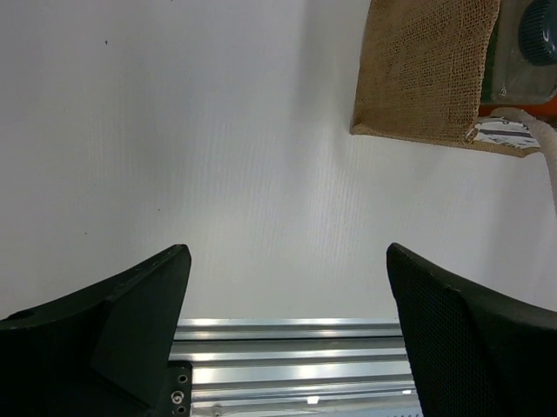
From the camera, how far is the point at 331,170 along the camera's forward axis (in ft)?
1.14

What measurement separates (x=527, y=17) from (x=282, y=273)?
0.932ft

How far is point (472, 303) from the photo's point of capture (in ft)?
0.27

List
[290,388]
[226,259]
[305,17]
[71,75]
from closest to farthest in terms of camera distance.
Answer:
[71,75], [305,17], [226,259], [290,388]

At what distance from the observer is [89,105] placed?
289 millimetres

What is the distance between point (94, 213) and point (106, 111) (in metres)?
0.09

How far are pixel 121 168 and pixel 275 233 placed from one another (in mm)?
158

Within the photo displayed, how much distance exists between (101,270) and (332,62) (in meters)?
0.30

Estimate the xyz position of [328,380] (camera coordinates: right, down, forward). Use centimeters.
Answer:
(5.5, 20.8, 41.1)

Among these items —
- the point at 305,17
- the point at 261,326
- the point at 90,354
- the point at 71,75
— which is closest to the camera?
the point at 90,354

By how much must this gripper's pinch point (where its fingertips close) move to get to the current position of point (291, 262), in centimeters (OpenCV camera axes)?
(0.9, 3.8, 21.5)

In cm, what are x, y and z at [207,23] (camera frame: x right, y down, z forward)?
(-6.5, -16.0, 29.2)

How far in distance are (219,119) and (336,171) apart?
0.415ft

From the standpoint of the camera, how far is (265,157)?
1.084 feet

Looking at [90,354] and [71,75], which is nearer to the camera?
[90,354]

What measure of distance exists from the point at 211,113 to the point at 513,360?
0.29 meters

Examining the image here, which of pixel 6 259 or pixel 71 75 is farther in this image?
pixel 6 259

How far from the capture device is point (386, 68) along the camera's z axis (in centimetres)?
28.2

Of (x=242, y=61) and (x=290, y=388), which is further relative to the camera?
(x=290, y=388)

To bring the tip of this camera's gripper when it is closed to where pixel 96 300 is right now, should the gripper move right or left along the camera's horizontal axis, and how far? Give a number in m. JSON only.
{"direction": "left", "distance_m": 0.048}

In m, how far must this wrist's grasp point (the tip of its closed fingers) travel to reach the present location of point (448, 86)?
0.15

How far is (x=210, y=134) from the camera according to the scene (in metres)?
0.32

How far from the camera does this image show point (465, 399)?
0.272ft

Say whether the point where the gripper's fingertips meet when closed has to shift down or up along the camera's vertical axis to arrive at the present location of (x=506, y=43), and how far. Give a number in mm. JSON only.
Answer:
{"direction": "up", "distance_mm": 108}

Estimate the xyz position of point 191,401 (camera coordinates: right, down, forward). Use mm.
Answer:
(-102, 217, 379)

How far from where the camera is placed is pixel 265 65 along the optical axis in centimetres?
30.9

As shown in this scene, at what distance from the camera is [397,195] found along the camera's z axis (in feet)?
1.21
